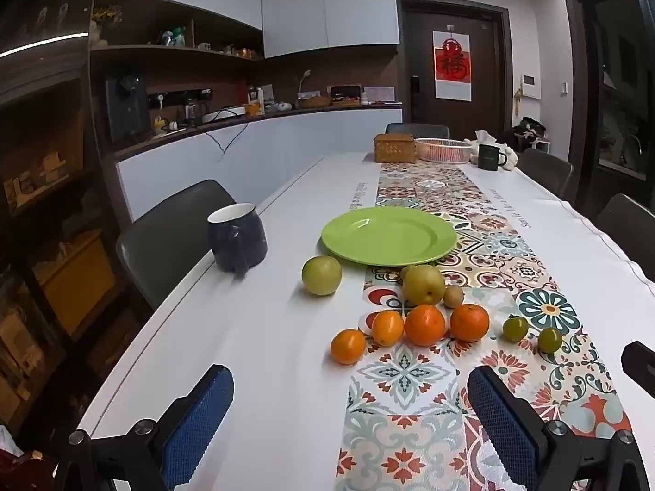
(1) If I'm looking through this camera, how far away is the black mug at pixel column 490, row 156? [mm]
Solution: Its depth is about 906 mm.
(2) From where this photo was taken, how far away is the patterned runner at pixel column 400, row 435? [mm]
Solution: I'd say 201 mm.
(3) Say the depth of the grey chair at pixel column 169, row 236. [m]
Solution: It's 0.454 m away.
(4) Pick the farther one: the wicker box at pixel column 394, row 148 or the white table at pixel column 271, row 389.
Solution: The wicker box, it's more distant.
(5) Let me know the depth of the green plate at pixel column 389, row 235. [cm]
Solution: Depth: 47.6 cm.
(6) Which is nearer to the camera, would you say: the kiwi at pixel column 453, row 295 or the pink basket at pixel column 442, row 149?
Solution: It looks like the kiwi is nearer.
